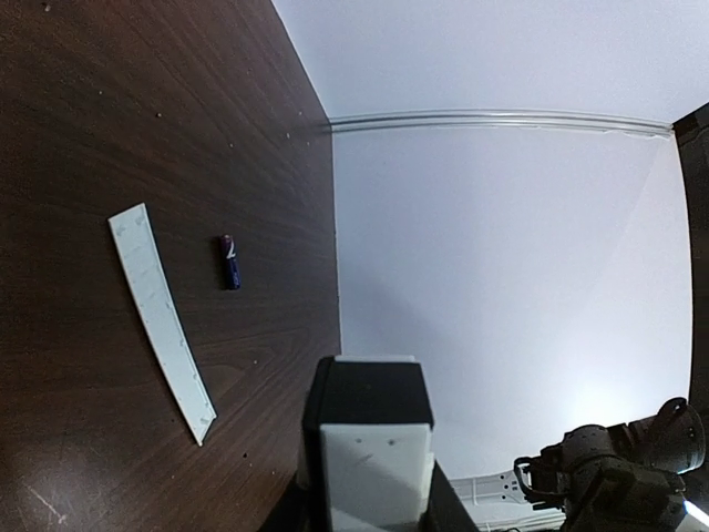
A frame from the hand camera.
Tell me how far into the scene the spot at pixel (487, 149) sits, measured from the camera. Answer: Approximately 32.3 in
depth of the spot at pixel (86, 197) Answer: Approximately 5.2 in
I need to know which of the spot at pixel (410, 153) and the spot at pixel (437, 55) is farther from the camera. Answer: The spot at pixel (410, 153)
